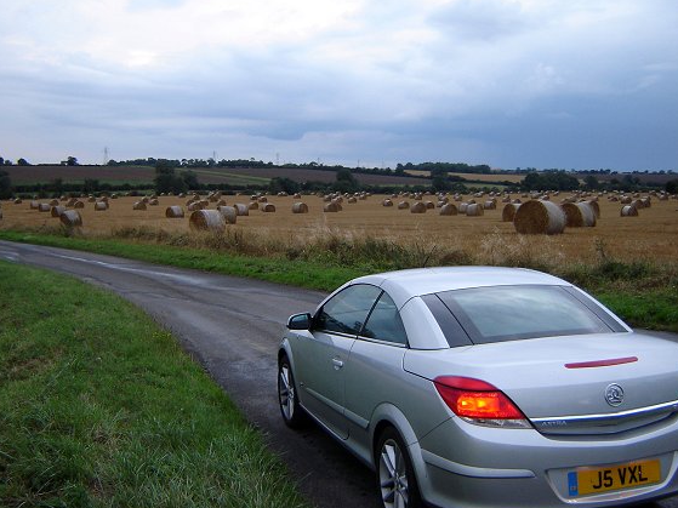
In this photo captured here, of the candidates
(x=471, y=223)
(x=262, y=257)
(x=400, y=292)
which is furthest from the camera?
(x=471, y=223)

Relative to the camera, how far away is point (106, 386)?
7.47 meters

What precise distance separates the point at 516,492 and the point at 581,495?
355 mm

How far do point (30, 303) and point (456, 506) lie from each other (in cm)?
1179

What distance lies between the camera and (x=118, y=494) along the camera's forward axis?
183 inches

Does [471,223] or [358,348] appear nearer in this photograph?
[358,348]

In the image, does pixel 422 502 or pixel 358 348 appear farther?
pixel 358 348

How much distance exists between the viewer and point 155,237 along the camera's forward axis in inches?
1233

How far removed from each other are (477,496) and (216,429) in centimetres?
276

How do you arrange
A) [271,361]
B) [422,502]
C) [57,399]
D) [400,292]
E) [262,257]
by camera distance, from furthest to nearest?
[262,257], [271,361], [57,399], [400,292], [422,502]

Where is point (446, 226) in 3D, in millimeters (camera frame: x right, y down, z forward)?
(5373, -1388, 37315)

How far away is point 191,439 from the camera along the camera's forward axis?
5.73 metres

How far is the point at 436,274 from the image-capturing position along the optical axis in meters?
5.59

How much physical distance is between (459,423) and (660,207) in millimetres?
54863

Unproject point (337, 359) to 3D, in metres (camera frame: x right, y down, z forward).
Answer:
(-0.01, 0.79, 5.65)

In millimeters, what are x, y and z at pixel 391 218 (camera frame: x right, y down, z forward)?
(3191, -2152, 45888)

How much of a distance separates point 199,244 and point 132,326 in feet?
56.3

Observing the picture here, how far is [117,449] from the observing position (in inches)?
215

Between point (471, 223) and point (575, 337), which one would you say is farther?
point (471, 223)

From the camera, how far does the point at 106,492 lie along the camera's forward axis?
187 inches

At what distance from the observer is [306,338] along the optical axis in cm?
654

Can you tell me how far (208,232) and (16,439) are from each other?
946 inches

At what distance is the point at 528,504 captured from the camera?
3.87 meters
